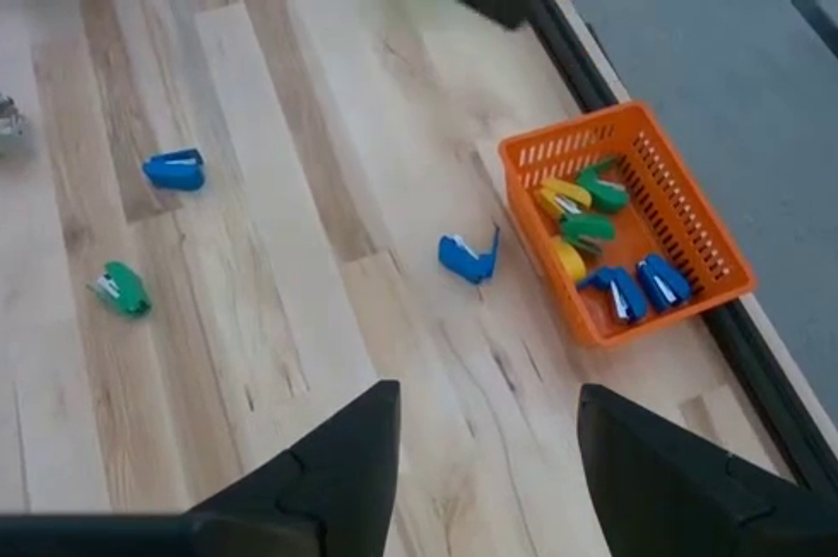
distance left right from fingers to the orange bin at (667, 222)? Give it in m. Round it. 0.15 meters right, approximately.
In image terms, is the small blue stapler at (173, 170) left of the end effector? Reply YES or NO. YES.
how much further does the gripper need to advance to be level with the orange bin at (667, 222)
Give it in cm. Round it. 29 centimeters.
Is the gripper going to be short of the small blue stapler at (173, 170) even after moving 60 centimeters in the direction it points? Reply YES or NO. NO.
